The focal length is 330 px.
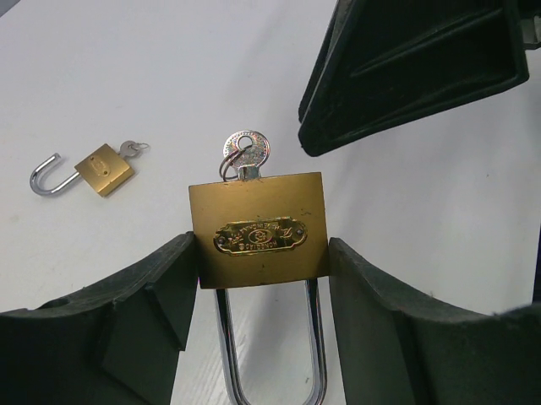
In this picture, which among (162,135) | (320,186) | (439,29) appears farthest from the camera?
(162,135)

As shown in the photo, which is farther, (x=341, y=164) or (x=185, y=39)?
(x=185, y=39)

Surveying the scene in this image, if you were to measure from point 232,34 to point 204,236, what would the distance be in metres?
0.363

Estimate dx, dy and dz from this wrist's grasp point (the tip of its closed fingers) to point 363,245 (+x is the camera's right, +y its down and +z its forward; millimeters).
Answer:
(83, 19, 140)

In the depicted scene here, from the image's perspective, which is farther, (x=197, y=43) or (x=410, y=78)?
(x=197, y=43)

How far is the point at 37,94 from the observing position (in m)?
0.387

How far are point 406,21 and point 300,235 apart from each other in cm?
8.6

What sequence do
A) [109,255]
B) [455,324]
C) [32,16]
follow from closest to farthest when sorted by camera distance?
[455,324] < [109,255] < [32,16]

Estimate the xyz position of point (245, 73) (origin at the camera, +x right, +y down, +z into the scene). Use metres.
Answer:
(-0.033, -0.154, 0.385)

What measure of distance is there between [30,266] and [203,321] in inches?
6.66

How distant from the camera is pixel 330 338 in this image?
259 mm

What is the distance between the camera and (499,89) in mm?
112

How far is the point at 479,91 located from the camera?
0.375 ft

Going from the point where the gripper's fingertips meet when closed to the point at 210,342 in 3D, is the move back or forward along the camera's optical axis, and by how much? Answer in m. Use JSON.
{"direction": "forward", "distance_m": 0.111}

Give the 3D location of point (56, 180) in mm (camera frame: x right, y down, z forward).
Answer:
(-222, -25, 334)

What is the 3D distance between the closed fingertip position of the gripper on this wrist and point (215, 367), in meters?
0.155

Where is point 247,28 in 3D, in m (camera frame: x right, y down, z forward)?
(-0.034, -0.227, 0.420)

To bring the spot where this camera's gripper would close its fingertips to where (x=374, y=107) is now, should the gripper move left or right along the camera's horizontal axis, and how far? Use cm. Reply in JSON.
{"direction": "right", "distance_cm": 4.4}

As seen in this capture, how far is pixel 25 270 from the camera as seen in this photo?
0.294 metres

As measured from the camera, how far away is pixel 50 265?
0.295m

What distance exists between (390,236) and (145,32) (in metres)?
0.394

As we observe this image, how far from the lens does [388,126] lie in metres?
0.130

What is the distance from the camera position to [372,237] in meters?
0.292

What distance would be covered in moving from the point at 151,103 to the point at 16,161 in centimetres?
15.3

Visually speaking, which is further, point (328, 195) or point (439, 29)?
point (328, 195)

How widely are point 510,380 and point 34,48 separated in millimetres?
559

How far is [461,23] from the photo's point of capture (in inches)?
4.30
